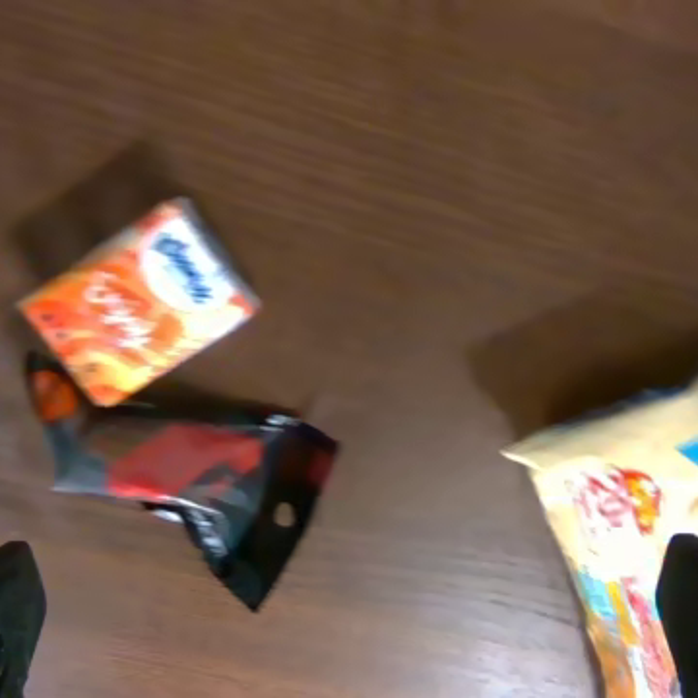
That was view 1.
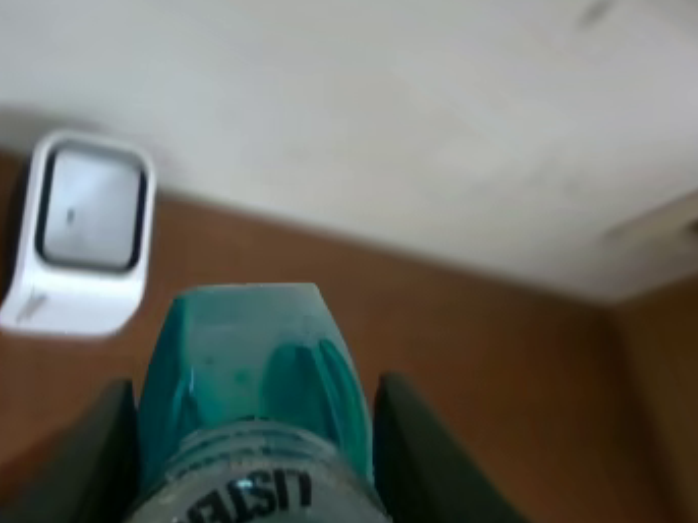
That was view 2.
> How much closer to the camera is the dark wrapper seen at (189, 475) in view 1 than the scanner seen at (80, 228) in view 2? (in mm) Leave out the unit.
180
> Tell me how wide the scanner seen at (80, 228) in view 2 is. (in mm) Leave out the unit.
89
